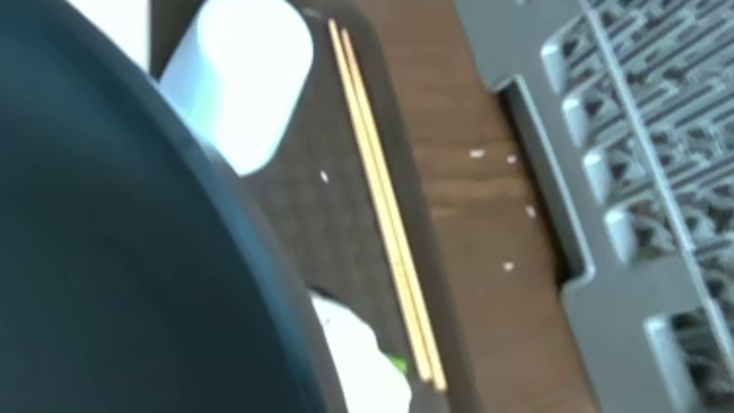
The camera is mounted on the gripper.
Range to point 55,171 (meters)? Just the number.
0.108

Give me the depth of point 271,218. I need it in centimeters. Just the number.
36.1

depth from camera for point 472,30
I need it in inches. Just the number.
18.7

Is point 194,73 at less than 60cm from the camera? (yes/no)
yes

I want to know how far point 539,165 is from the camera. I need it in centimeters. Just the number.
45.2

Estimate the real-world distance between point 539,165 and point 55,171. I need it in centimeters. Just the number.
38.6

